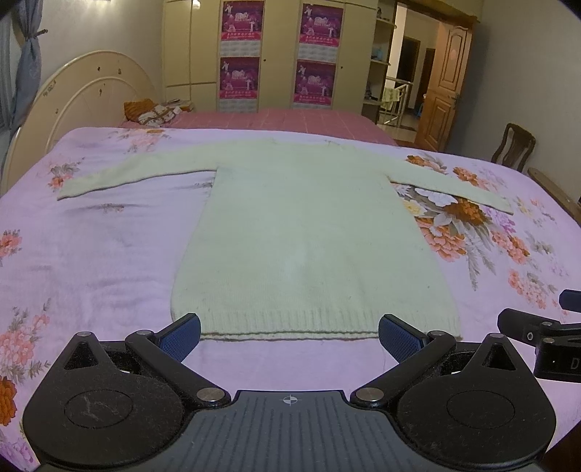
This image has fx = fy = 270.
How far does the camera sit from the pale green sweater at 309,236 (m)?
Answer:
0.386 m
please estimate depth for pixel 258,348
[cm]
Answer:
25.4 cm
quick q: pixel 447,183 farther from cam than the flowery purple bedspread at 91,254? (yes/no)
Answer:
Yes
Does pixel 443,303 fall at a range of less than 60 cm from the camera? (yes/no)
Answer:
Yes
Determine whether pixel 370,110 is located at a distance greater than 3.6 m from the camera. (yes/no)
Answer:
No
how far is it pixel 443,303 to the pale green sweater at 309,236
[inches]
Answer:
8.3 in
